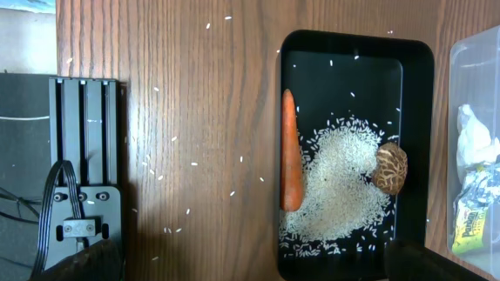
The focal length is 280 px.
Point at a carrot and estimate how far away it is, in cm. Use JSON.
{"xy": [292, 176], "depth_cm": 30.9}
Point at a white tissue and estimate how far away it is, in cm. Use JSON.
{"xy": [478, 151], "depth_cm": 36.2}
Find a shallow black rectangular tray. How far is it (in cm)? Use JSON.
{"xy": [387, 76], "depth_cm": 35.1}
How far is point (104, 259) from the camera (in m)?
0.086
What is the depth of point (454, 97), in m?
0.372
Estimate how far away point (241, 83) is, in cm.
31.7
